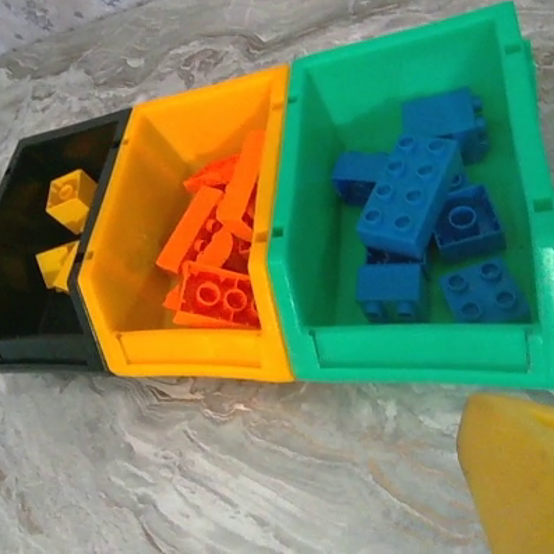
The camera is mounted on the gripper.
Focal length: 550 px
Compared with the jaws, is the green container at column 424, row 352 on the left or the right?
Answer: Right
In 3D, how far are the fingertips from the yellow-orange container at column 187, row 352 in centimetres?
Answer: 21.7 centimetres
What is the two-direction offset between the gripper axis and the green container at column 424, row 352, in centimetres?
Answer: 9.8 centimetres right, 8.5 centimetres down
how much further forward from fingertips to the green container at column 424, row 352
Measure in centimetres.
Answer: 12.4 centimetres
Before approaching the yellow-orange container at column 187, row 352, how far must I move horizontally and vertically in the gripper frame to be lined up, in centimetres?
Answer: 0.9 centimetres left, 12.7 centimetres down
